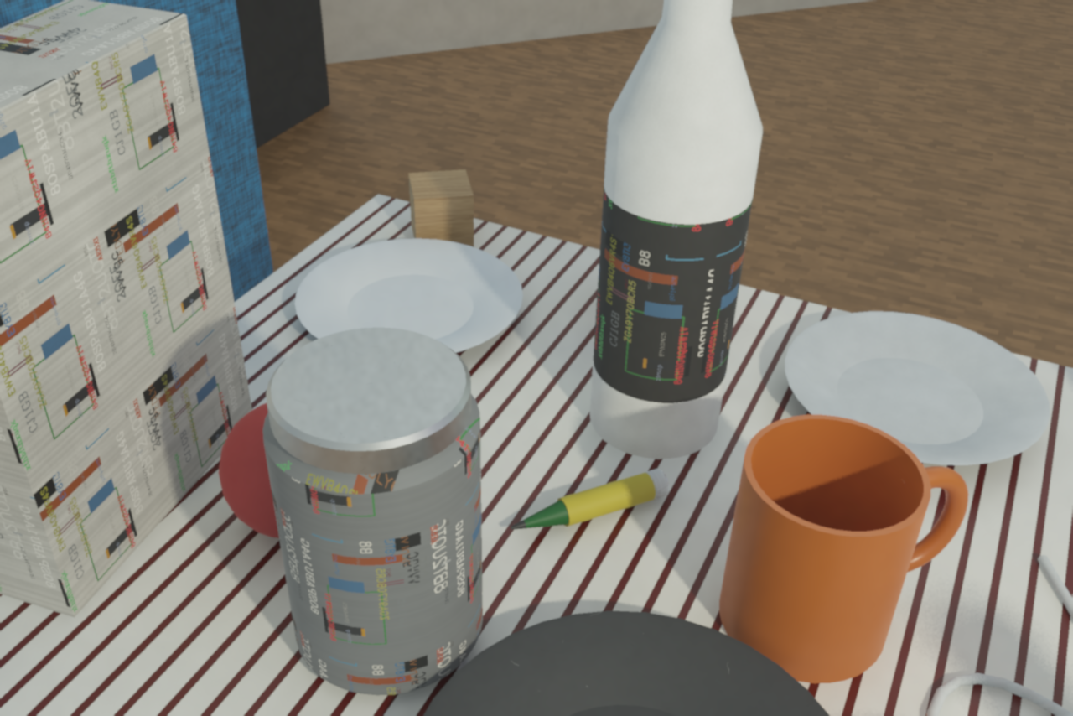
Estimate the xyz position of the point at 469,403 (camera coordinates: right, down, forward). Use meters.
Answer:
(-0.026, 0.018, 0.428)

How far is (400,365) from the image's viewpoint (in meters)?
0.44

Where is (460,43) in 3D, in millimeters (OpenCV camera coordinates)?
(-228, -948, 3264)

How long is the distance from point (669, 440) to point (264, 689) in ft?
0.83

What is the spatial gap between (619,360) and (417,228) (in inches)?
10.19

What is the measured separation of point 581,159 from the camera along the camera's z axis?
8.706 ft

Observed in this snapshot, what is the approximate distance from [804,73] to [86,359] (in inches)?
117.07

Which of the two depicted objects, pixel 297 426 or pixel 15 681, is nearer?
pixel 297 426

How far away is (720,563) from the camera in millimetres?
548

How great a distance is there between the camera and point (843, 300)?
2150 millimetres

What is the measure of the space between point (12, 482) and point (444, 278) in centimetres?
35.3

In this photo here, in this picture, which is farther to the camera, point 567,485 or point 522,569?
point 567,485

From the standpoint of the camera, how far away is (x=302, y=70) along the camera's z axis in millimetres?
2742

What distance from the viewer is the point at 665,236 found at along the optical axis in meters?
0.53

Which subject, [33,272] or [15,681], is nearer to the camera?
[33,272]

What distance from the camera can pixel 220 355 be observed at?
0.58 m

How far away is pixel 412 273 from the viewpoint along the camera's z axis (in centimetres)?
76.4
